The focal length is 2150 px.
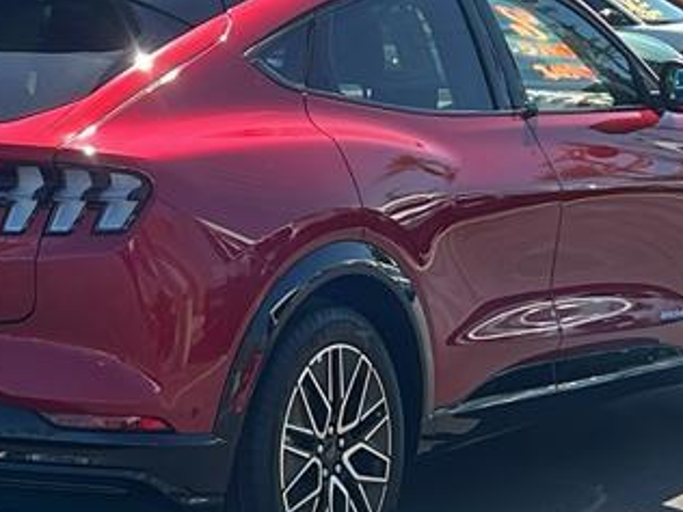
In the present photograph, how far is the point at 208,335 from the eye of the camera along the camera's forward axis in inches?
201

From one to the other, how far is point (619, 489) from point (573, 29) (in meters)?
1.51

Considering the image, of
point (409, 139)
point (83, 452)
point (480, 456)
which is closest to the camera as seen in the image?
point (83, 452)

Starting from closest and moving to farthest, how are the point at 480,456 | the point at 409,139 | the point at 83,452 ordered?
the point at 83,452
the point at 409,139
the point at 480,456

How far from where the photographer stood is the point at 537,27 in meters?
6.94

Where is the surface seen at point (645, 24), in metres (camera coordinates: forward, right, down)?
(22.67, 3.16, -2.41)

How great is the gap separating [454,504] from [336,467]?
1217mm

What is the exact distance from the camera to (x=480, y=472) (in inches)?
283

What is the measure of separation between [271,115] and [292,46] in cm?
32

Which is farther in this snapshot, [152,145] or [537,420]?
[537,420]

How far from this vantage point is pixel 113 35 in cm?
543

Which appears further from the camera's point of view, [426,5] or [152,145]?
[426,5]

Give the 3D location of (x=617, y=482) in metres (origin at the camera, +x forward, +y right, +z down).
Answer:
(7.07, 0.89, 0.74)

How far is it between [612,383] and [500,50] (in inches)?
44.7

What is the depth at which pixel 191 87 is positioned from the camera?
539 centimetres

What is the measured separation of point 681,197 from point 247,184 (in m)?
2.33

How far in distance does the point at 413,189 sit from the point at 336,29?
0.50m

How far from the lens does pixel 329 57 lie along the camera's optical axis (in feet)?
19.4

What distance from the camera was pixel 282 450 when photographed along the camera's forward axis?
212 inches

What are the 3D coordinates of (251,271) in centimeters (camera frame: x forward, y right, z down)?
(522, -22, 4)

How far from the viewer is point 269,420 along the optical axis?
209 inches

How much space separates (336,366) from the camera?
18.3ft

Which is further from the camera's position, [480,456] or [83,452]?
[480,456]
